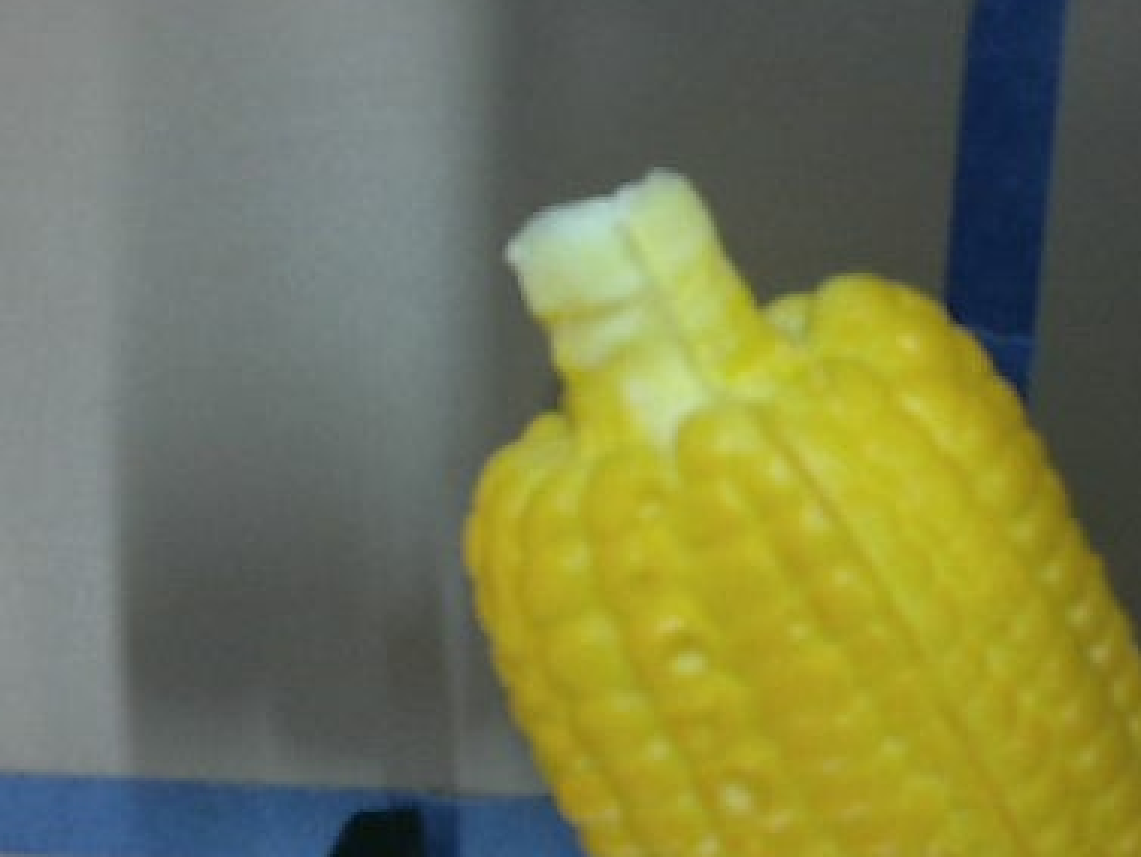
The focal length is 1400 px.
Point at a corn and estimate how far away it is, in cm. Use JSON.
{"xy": [836, 704], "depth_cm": 11.0}
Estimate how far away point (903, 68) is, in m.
0.150
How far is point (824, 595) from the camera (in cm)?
10.9
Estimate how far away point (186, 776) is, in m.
0.160
